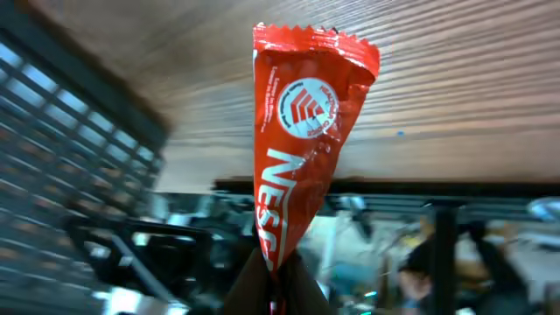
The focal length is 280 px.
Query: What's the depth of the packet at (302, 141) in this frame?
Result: About 74 mm.
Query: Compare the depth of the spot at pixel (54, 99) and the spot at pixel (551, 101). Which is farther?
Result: The spot at pixel (54, 99).
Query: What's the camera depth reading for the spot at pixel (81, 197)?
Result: About 319 mm.
